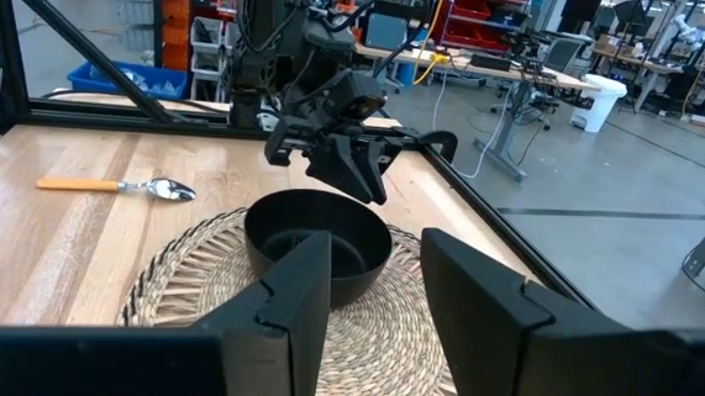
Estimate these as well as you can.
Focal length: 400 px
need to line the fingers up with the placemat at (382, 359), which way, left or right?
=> The answer is right.
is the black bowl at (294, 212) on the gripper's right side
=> no
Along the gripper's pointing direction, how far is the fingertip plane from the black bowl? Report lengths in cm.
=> Looks like 34.9 cm.
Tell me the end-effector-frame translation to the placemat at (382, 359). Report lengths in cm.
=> The gripper should go 3.1 cm right, 23.0 cm down and 18.6 cm forward.
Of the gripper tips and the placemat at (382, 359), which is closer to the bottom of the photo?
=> The placemat at (382, 359) is nearer the bottom of the photo than the gripper tips.
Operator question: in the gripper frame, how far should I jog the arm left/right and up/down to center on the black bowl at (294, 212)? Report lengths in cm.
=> Shift 6.3 cm left and 15.9 cm down.
